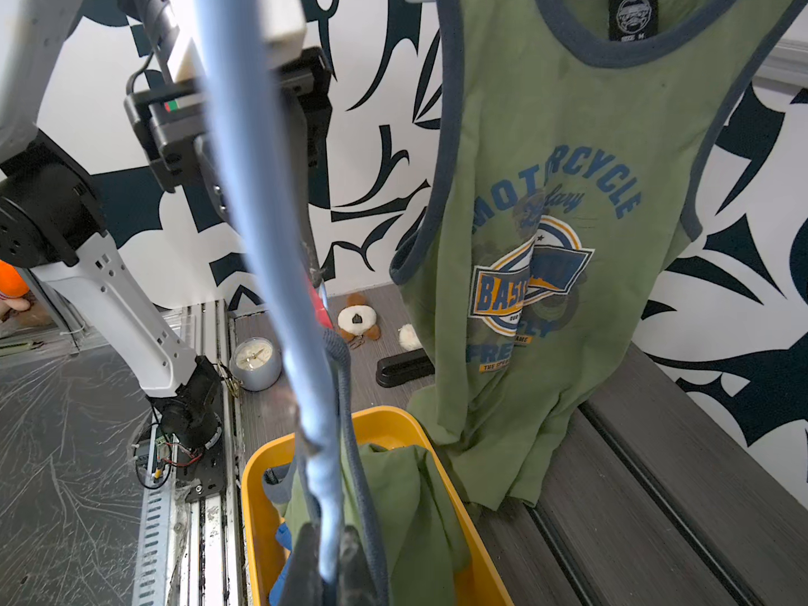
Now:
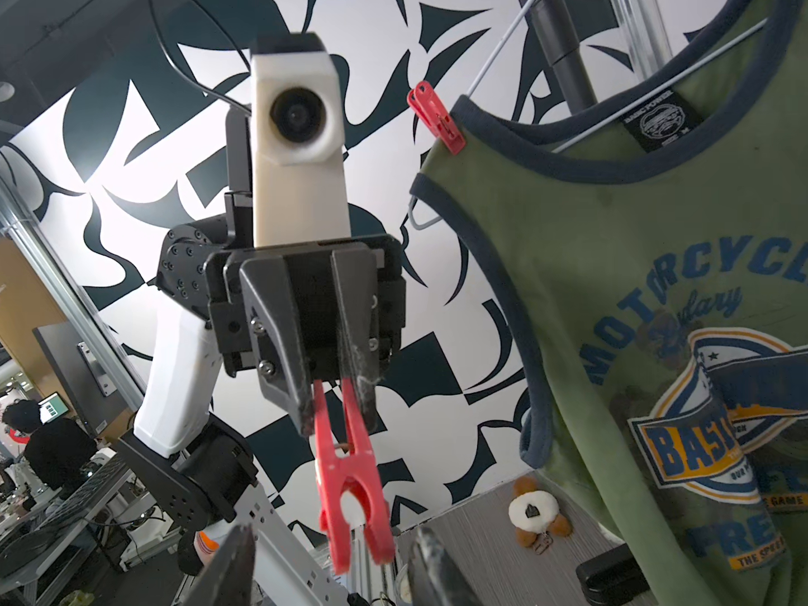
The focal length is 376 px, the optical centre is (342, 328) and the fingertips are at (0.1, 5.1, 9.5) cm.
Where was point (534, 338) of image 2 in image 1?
[452, 175]
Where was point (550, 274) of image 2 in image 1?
[489, 120]
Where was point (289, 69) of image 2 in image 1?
out of view
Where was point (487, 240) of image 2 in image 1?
[462, 54]
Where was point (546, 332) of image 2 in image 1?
[461, 173]
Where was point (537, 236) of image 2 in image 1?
[500, 75]
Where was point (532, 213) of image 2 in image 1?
[508, 48]
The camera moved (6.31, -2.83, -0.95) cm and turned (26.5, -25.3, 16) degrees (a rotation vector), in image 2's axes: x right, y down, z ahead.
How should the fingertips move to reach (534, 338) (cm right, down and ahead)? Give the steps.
In image 1: (452, 175)
Lens distortion: small
Corrected for the turn = (452, 175) rotated by (-26.5, 25.3, -16) degrees = (617, 292)
Disparity in x = 617 - 534 = 83 px
Pixels from centre = 617 - 342 = 275 px
Depth = (focal length * move right - pixels from centre * move ahead) / disparity = (376 * 6.31 - 275 * (-0.95)) / 83 = (2372.56 - (-261.25)) / 83 = 2633.81 / 83 = 31.7 cm
Right of the camera = (x - centre x) * depth / focal length = (534 - 342) * 31.7 / 376 = 16.2 cm
Down from the camera = (y - centre y) * depth / focal length = (338 - 328) * 31.7 / 376 = 0.8 cm
Offset = (right, down, depth) - fingertips = (16.2, 0.8, 31.7) - (0.1, 5.1, 9.5) = (16.1, -4.3, 22.2) cm
Between the fingers? no
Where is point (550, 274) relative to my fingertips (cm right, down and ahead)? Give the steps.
In image 1: (489, 120)
Lens distortion: small, but non-square pixels can throw off triangulation
Depth ≈ 28.9 cm
Right of the camera ≈ 16.1 cm
Down from the camera ≈ -3.8 cm
Offset = (right, down, depth) - fingertips = (16.1, -3.8, 28.9) - (0.1, 5.1, 9.5) = (16.0, -8.9, 19.4) cm
Between the fingers? no
